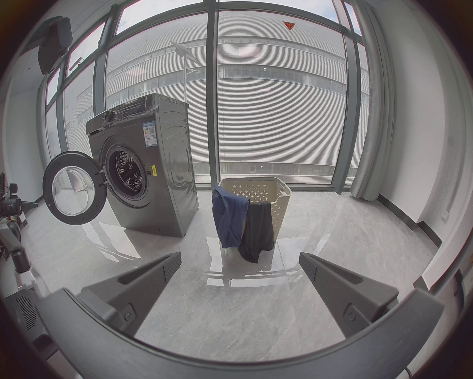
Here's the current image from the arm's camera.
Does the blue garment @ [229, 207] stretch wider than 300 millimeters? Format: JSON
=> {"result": false}
